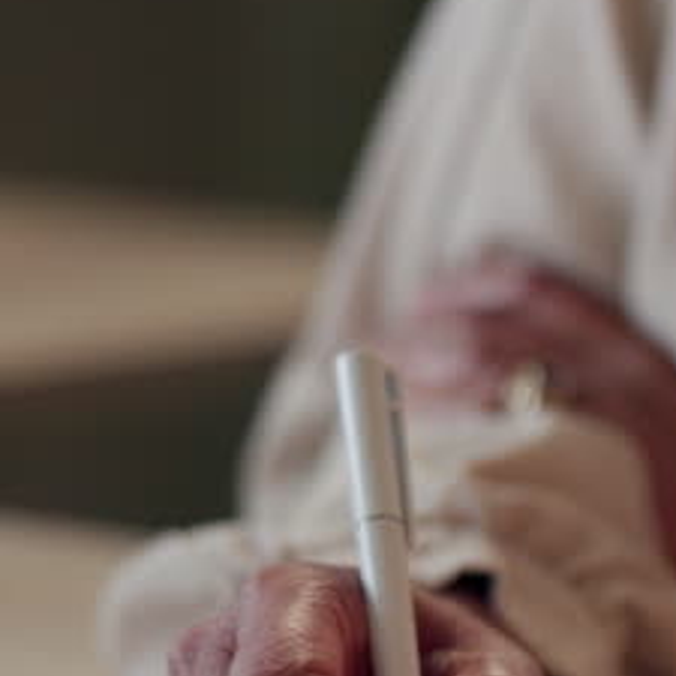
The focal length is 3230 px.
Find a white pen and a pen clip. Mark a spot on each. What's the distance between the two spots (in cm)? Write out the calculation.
White pen: pixel (392, 593), depth: about 66.6 cm
Pen clip: pixel (401, 452), depth: about 71.0 cm
Gap in the image plane: about 3.1 cm
Depth gap = 71.0 - 66.6 = 4.4 cm
Straight-line distance = sqrt(gap in the image plane^2 + depth gap^2) = sqrt(3.1^2 + 4.4^2) = 5.4 cm
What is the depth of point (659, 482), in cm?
82.2
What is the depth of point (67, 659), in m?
0.877
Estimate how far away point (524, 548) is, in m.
0.776
